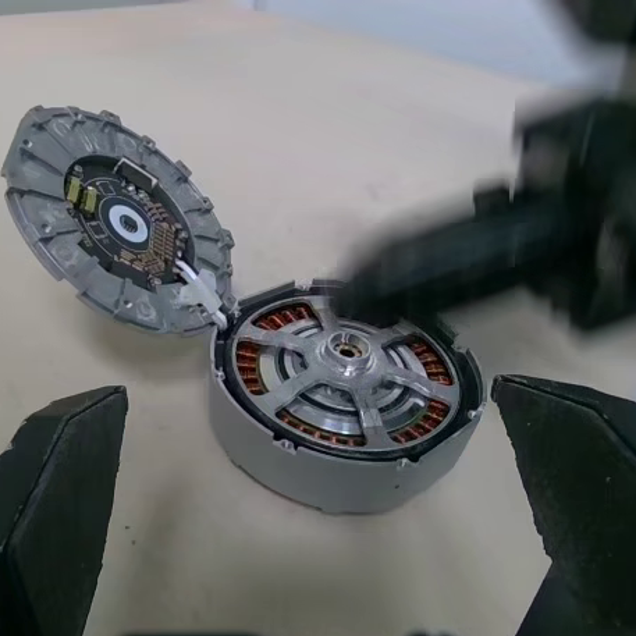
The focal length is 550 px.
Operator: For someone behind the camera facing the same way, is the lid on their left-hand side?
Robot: yes
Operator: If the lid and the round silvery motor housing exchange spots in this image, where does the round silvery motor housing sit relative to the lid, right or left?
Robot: left
